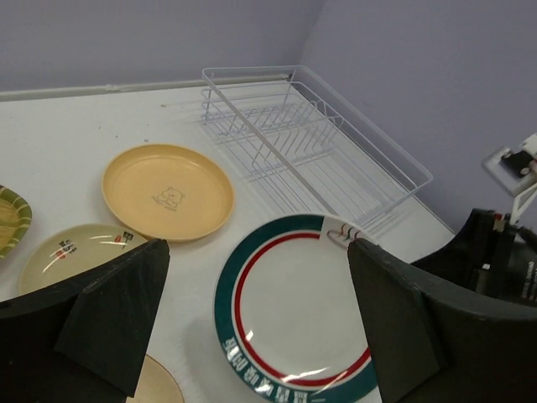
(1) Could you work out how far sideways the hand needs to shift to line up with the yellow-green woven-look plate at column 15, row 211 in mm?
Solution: left 296
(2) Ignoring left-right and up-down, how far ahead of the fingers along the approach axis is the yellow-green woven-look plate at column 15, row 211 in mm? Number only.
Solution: 157
